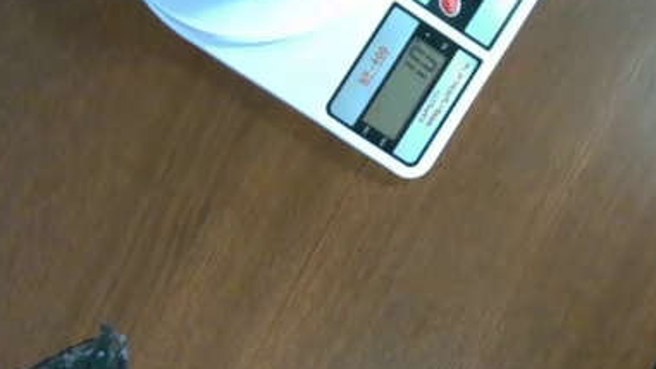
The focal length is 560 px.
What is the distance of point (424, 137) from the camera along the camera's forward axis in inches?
11.31

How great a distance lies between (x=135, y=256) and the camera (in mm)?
325

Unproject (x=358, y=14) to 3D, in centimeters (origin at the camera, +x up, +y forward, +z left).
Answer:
(8.7, 28.7, -1.7)

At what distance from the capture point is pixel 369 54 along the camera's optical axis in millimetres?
287

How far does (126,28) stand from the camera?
0.331 meters

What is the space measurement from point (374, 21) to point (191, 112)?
0.114 meters

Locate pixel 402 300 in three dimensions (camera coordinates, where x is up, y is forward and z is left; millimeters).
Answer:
(-63, 302, -41)

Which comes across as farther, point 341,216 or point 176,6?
point 341,216

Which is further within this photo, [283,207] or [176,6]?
[283,207]

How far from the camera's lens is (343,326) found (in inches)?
12.04

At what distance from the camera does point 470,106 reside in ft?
0.983

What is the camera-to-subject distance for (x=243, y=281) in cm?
31.5

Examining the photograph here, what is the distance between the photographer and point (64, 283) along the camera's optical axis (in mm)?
330

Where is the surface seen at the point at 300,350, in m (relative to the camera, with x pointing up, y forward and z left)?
(-0.090, 0.309, 0.014)

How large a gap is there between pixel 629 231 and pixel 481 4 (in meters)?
0.146

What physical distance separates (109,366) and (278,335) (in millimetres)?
224

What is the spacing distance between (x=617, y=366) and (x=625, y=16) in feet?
0.627

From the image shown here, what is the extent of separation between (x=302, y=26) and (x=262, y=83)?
3.6cm

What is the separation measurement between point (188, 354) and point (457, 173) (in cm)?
17.7

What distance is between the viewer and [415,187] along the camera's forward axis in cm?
30.3

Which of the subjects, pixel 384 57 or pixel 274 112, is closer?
pixel 384 57
